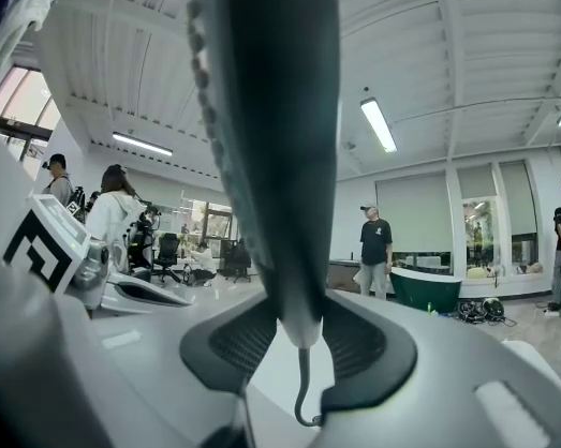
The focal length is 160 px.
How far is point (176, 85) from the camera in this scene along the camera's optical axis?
143.3 cm

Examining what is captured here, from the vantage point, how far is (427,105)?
4.043ft

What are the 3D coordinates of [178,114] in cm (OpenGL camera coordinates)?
(-158.2, 160.6, -196.9)

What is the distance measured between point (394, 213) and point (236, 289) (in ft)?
11.984

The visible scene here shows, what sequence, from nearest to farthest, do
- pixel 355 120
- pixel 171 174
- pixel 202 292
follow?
pixel 355 120, pixel 202 292, pixel 171 174

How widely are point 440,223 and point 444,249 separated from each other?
497 millimetres

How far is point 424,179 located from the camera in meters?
2.427

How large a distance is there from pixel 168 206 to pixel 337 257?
4737 millimetres

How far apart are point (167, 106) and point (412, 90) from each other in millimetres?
3192

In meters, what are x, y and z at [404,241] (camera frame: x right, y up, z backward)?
(2.455, -0.389, -2.678)

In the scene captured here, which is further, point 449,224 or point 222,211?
point 222,211

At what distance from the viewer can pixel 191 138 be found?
102.74 inches

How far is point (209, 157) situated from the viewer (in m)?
3.490

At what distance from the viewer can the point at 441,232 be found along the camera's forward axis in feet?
7.136

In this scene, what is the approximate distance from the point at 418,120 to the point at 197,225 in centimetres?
566.7

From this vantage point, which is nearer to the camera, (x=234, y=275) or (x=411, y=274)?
(x=411, y=274)

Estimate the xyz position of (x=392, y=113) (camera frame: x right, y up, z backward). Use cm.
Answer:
(144.1, 146.9, -155.9)

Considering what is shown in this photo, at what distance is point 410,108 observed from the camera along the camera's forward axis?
1388mm

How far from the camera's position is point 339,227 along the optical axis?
11.991 ft

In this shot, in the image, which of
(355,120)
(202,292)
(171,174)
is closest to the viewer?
(355,120)

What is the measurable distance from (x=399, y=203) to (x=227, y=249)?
14.367 ft

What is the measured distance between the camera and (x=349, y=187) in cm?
357.4

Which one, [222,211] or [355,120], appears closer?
[355,120]
